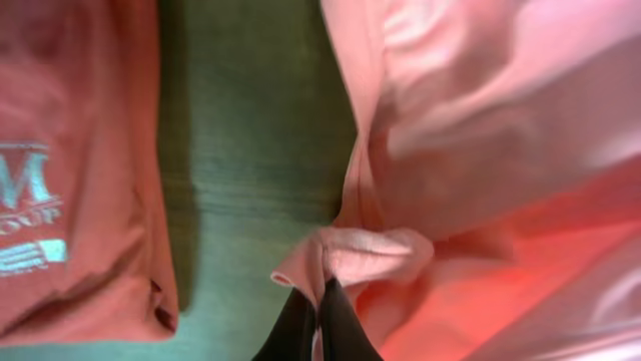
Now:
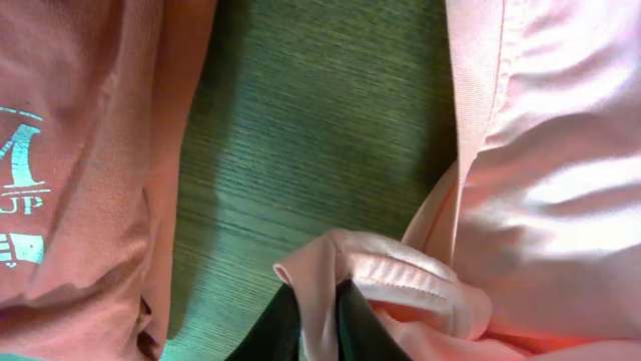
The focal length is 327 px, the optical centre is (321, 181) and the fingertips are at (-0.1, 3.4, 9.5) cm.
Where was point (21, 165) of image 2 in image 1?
[39, 185]
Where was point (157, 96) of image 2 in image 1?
[129, 114]
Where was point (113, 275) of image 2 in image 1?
[124, 258]
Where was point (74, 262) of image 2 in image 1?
[92, 254]
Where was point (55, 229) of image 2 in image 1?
[72, 231]
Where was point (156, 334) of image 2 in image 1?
[169, 308]
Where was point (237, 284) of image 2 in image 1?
[227, 253]
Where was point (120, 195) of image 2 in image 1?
[117, 196]
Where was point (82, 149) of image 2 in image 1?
[81, 166]
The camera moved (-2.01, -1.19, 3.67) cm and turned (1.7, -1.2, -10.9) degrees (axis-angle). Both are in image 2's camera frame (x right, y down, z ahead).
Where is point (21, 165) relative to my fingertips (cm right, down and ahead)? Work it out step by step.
Same point in image 1: (39, 185)
Lens distortion: small
Without the rotation = (39, 185) rotated by (-1.7, 1.2, 10.9) degrees = (54, 143)
Parallax in x = 54 - 21 = 33 px
Pixels from centre = 54 - 321 = -267 px
Depth = (focal length · move right - pixels from centre · move ahead) / parallax = (327 · (-2.01) - (-267) · 3.67) / 33 = (-657.27 - (-979.89)) / 33 = 322.62 / 33 = 9.8 cm
Right of the camera = (x - centre x) · depth / focal length = (21 - 321) · 9.8 / 327 = -9.0 cm
Down from the camera = (y - centre y) · depth / focal length = (165 - 181) · 9.8 / 327 = -0.5 cm
From the fingertips = (right, down, depth) - fingertips = (-9.0, -0.5, 9.8) - (-0.1, 3.4, 9.5) = (-8.9, -3.9, 0.3) cm
Between the fingers? no
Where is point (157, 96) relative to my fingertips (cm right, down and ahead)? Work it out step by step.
Same point in image 1: (129, 114)
Lens distortion: small
Without the rotation = (129, 114) rotated by (-1.7, 1.2, 10.9) degrees = (154, 91)
Parallax in y = 91 - 96 = -5 px, too small to triangulate
Depth ≈ 10.5 cm
Right of the camera = (x - centre x) · depth / focal length = (157 - 321) · 10.5 / 327 = -5.3 cm
Down from the camera = (y - centre y) · depth / focal length = (96 - 181) · 10.5 / 327 = -2.7 cm
From the fingertips = (right, down, depth) - fingertips = (-5.3, -2.7, 10.5) - (-0.1, 3.4, 9.5) = (-5.2, -6.1, 1.0) cm
Between the fingers? no
